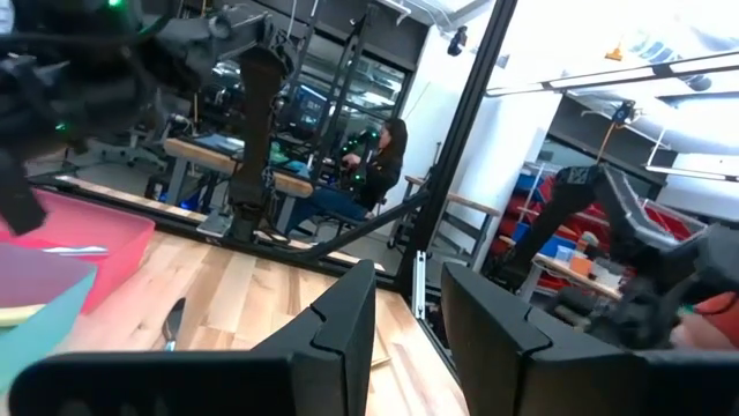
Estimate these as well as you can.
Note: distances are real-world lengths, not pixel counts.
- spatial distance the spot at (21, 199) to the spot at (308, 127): 314.1 cm
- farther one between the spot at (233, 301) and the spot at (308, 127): The spot at (308, 127)
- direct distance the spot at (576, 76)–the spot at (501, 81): 71.8 cm
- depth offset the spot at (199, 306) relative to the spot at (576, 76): -286.1 cm
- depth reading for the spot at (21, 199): 22.1 cm
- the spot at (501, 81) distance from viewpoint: 383.7 cm
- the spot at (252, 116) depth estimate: 62.7 cm
